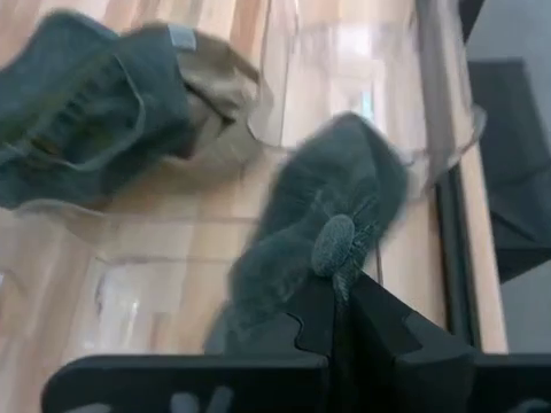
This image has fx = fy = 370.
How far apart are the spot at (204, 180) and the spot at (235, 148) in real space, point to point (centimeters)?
4.9 cm
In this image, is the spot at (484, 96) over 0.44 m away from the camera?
yes
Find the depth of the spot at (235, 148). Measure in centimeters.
35.1 cm
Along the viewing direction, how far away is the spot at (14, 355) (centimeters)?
33.4 cm
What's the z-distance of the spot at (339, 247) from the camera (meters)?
0.099 m
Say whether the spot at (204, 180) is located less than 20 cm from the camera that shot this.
no
